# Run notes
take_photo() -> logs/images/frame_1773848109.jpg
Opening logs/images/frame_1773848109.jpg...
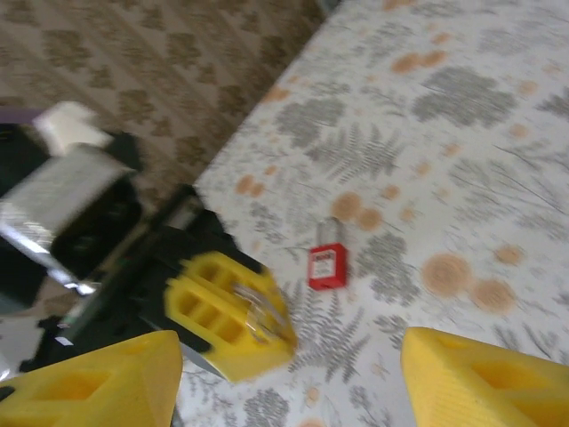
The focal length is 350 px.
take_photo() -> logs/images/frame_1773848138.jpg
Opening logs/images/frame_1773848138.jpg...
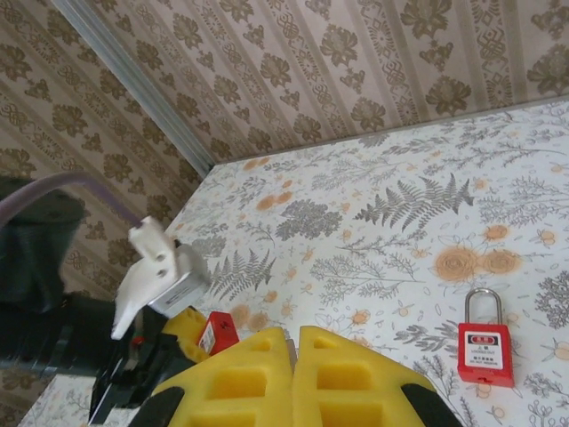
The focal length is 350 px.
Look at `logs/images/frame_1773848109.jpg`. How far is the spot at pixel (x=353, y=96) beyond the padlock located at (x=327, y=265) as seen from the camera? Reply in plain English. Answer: About 15.6 cm further away.
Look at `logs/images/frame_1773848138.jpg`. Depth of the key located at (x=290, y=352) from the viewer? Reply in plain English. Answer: About 7.7 cm.
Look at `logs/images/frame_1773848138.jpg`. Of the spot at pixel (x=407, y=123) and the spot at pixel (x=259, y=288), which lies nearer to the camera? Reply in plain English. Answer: The spot at pixel (x=259, y=288) sits closer.
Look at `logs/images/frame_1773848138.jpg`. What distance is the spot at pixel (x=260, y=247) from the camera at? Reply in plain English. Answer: Close to 57.0 cm.
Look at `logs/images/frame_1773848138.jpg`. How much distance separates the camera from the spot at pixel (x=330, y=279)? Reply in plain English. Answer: It's roughly 44.8 cm from the lens.
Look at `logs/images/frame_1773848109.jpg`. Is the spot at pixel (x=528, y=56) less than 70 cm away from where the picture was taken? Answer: Yes.
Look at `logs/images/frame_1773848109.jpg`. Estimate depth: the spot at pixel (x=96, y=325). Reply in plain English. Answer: It's about 15.5 cm away.
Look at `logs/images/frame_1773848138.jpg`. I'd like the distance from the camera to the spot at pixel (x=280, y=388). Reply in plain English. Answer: 6.2 cm, roughly.
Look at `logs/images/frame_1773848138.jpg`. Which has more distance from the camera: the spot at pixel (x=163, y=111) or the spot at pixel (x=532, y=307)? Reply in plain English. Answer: Farther: the spot at pixel (x=163, y=111)
